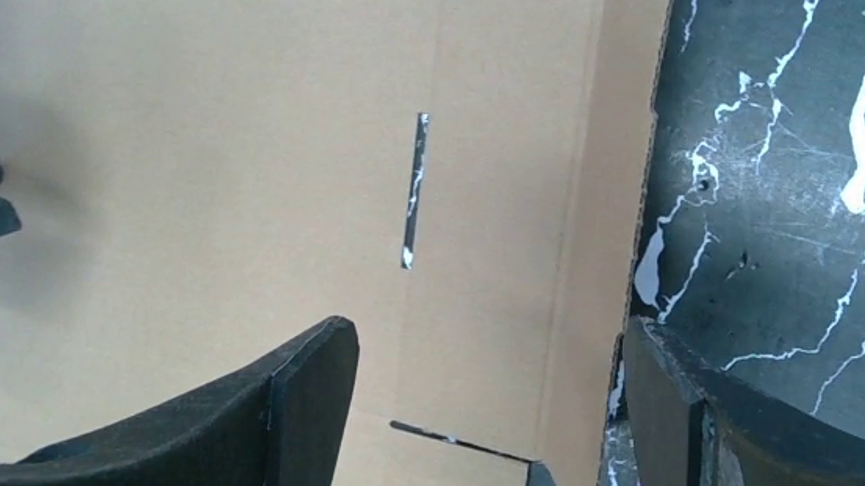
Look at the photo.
Is the cardboard at (213, 27) closer to the left or right edge of the photo? Left
The cardboard at (213, 27) would fall on which page of a book spread, left or right, if the image is printed mirrored? Right
